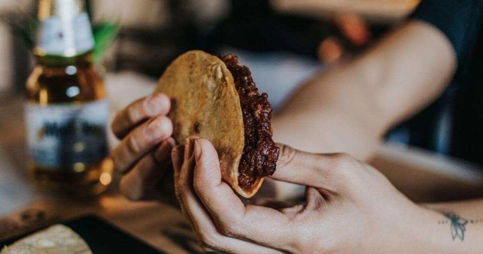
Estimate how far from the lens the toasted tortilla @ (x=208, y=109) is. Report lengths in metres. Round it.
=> 0.50 m
